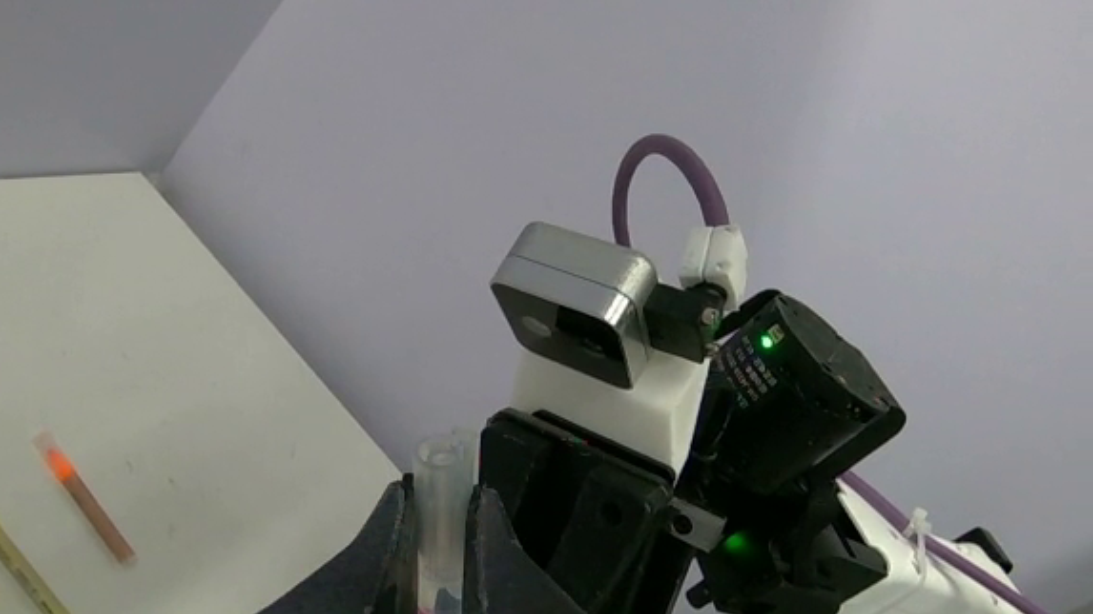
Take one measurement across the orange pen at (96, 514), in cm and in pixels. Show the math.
Actual size ~ 11.9 cm
Endpoints: (38, 436), (131, 562)
Apparent size = sqrt((131 - 38)**2 + (562 - 436)**2) = 157 px
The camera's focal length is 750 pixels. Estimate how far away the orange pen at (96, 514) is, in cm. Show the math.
Depth = focal length * actual size / apparent size = 750 * 11.9 / 157 = 56.8 cm
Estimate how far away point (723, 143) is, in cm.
70.4
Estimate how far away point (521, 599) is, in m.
0.089
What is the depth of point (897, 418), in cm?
27.9
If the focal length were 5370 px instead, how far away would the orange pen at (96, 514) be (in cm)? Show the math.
Depth = focal length * actual size / apparent size = 5370 * 11.9 / 157 = 407.0 cm
